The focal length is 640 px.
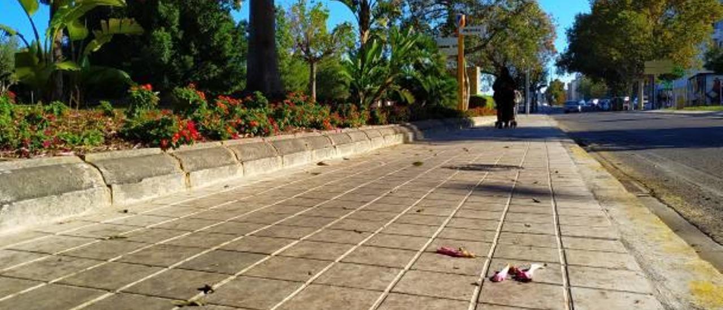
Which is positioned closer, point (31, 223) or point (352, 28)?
point (31, 223)

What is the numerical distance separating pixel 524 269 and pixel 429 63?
13.6 m

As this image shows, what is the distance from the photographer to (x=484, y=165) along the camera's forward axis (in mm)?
9461

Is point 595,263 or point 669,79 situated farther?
point 669,79

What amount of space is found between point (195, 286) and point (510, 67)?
58.5 metres

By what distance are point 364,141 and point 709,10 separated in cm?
4984

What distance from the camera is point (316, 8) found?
43.0 meters

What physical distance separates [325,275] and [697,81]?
77635 mm

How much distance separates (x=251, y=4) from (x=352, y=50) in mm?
4680

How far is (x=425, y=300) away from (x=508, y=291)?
1.57ft

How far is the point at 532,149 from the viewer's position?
12.5 m

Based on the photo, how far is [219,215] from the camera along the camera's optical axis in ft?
17.9

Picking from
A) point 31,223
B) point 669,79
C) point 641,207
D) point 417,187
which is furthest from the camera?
point 669,79

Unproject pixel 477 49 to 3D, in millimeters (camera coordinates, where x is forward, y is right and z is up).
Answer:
(31328, 5648, 5151)

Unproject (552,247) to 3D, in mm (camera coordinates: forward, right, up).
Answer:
(4406, 1311, -635)

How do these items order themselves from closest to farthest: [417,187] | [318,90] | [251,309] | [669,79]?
[251,309] < [417,187] < [318,90] < [669,79]

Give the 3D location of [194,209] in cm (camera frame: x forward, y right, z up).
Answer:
(574, -150, -48)

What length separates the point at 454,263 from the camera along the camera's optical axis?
3.98 m

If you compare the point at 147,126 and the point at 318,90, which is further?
the point at 318,90

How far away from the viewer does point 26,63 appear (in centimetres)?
1060

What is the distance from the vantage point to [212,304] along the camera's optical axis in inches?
127

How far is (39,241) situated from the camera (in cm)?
445

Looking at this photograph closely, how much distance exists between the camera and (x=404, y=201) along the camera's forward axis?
6.22 metres
